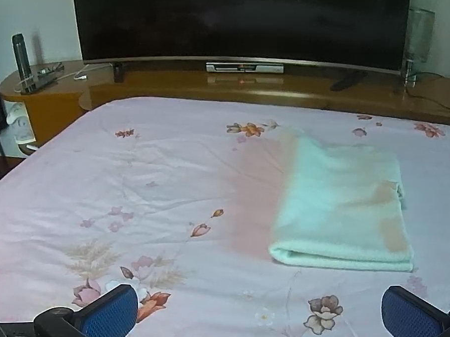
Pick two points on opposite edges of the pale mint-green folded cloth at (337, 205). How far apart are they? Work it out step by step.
Actual size ≈ 17.0 cm
Opposite edges: (280, 197), (403, 215)
Size in the image = √((403 - 280)² + (215 - 197)²) = 124 px
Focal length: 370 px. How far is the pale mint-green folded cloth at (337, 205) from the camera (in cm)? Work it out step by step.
Depth = focal length · actual size / size in the image = 370 · 17.0 / 124 = 50.7 cm
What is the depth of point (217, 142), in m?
0.692
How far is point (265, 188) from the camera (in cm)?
58.3
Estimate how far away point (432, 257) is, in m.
0.459
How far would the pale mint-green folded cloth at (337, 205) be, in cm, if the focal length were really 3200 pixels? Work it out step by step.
Depth = focal length · actual size / size in the image = 3200 · 17.0 / 124 = 438.7 cm
